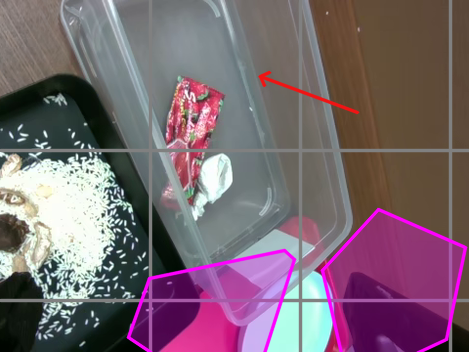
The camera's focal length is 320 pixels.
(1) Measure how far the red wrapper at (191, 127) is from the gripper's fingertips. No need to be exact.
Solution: 25 cm
